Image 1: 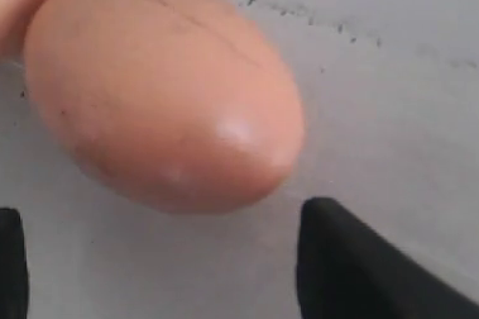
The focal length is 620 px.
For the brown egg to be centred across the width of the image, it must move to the right.
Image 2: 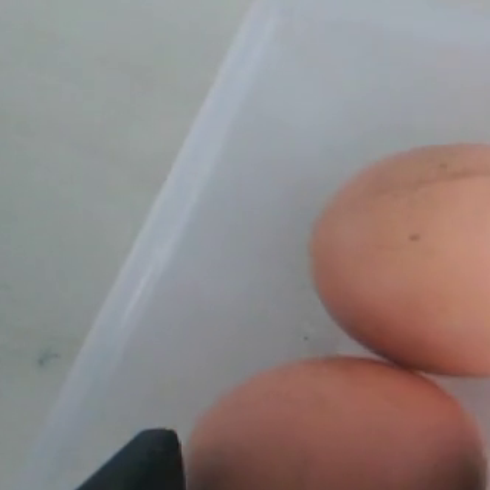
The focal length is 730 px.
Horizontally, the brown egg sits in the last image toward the right.
